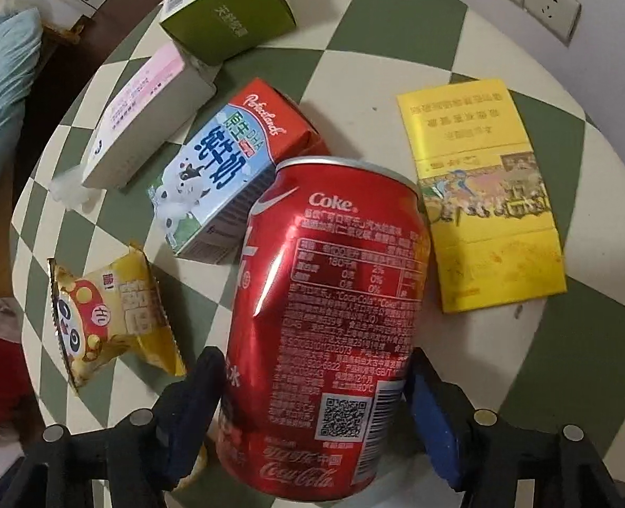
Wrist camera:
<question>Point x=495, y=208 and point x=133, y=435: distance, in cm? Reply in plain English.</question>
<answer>Somewhere around 14.2 centimetres.</answer>
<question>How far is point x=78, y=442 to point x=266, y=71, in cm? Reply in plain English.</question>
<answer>Around 19.9 centimetres.</answer>
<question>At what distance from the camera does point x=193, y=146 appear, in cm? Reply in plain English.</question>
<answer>It's about 14.3 centimetres away.</answer>
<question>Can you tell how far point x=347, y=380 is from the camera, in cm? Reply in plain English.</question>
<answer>About 8.6 centimetres from the camera.</answer>
